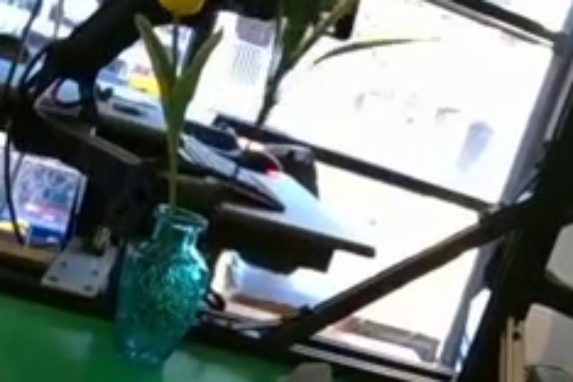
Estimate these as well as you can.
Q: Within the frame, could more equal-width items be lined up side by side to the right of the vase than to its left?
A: yes
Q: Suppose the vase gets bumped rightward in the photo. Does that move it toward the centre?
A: yes
